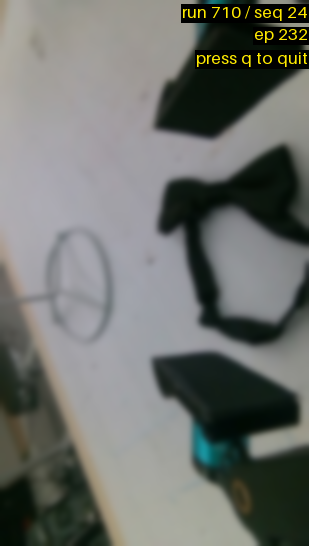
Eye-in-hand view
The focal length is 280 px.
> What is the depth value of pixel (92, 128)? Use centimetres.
30.2
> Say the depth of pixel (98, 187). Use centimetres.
30.1
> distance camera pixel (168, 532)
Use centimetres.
26.2
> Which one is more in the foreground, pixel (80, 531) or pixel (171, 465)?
pixel (171, 465)
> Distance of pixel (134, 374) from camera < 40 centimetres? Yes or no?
Yes
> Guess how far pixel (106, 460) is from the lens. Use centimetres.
32.3
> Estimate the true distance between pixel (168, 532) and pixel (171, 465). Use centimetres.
7.0
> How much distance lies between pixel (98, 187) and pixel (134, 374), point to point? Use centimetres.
19.9
